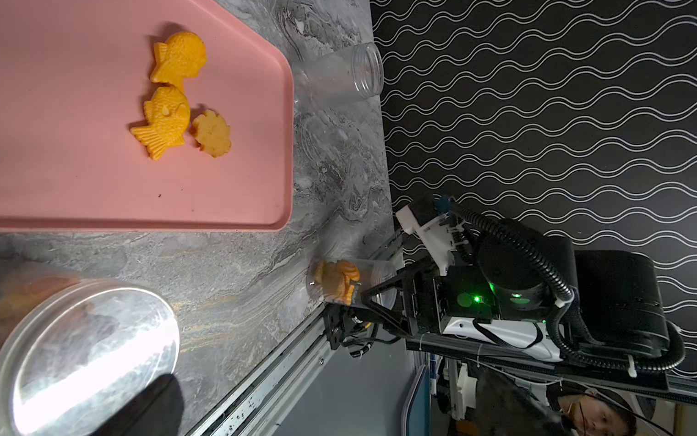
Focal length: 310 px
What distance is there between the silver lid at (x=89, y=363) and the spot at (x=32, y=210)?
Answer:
13.5 cm
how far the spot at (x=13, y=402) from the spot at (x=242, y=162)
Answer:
27.5 cm
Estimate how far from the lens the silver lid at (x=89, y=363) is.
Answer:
11.9 cm
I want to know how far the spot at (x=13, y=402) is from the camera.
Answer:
10.0 cm
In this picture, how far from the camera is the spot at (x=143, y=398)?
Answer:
7.0 cm
